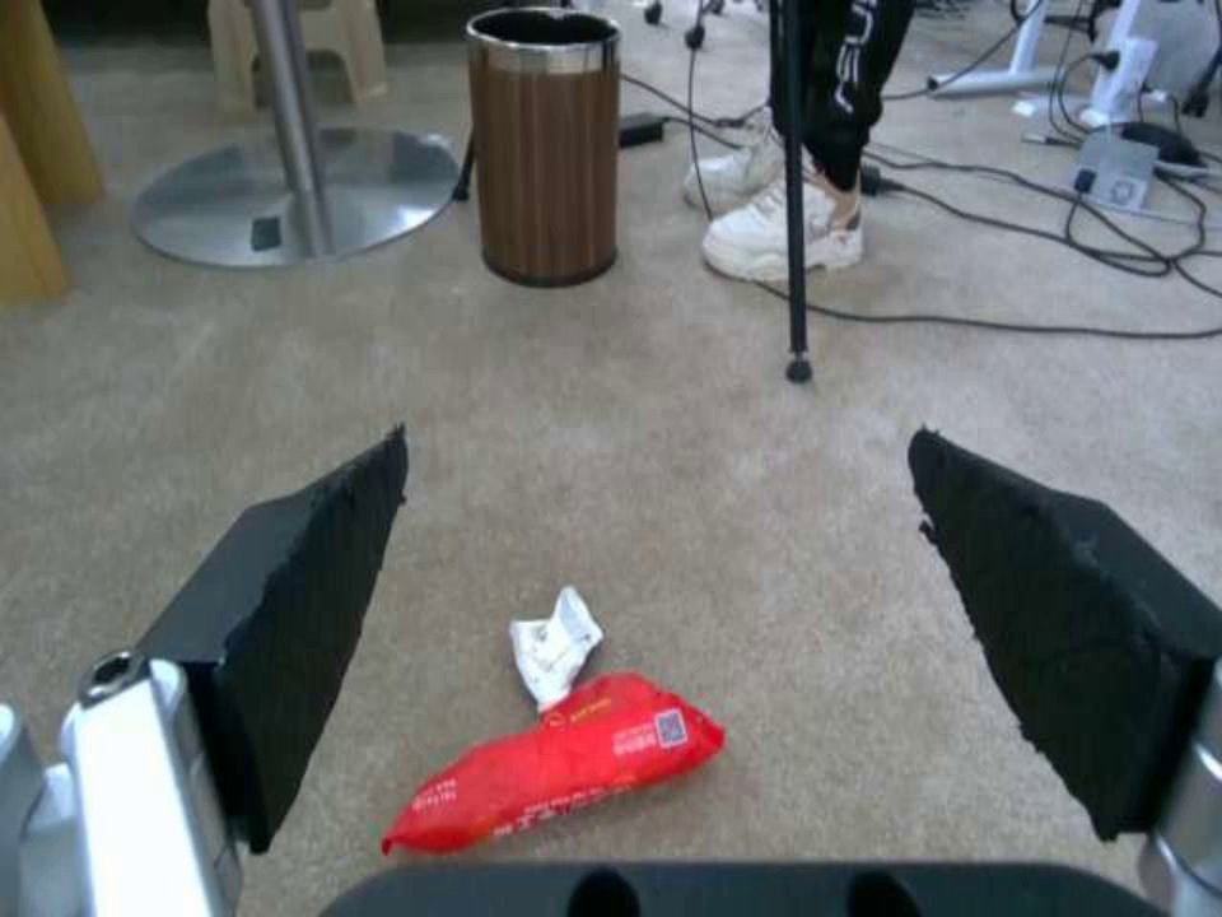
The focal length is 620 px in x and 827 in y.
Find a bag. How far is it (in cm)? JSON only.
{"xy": [560, 764], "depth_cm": 43.8}
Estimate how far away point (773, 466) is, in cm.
70.5
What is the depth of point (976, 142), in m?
1.522
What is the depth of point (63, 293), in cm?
90.6
